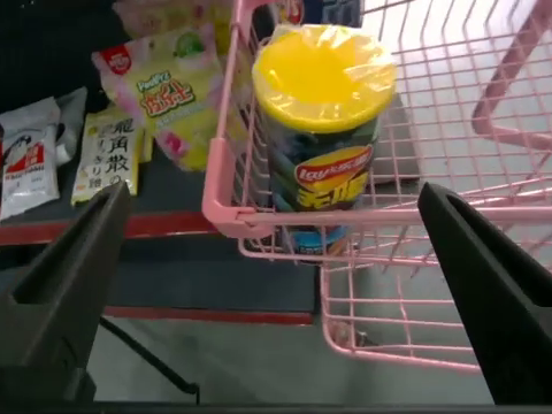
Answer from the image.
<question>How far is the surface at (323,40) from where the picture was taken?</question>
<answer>I'd estimate 192 mm.</answer>
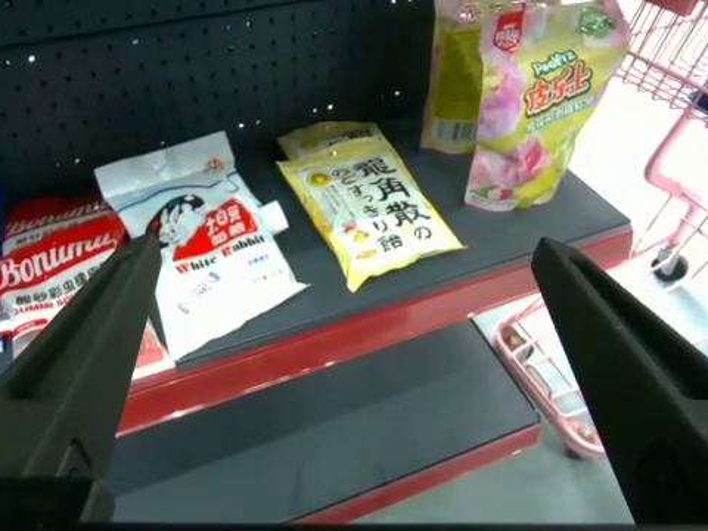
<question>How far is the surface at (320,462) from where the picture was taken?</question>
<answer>I'd estimate 727 mm.</answer>
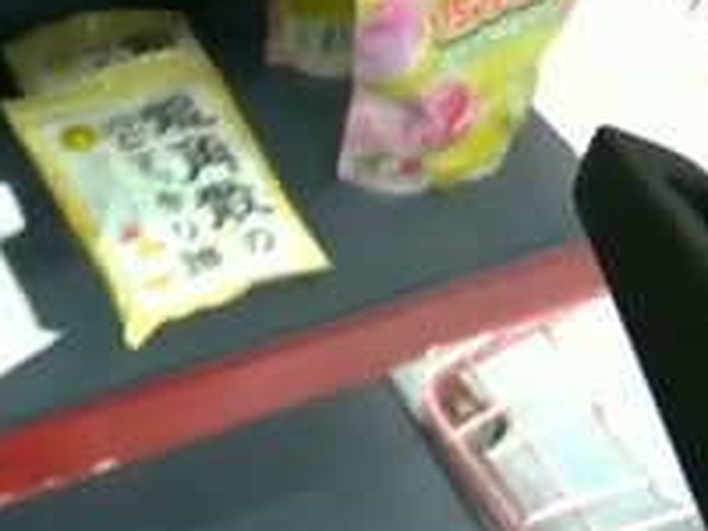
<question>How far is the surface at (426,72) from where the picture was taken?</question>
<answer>I'd estimate 691 mm.</answer>
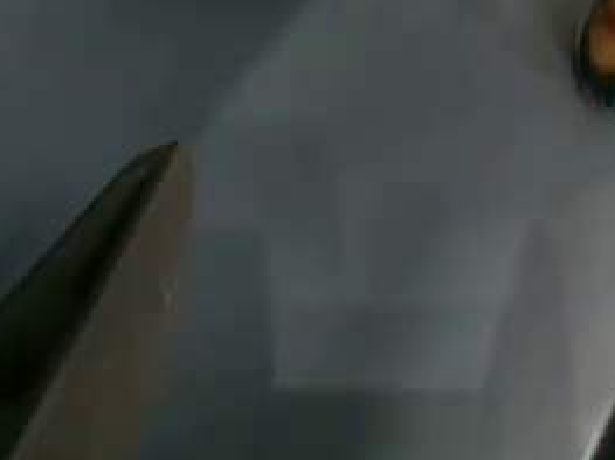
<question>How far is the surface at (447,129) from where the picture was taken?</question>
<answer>I'd estimate 207 mm.</answer>
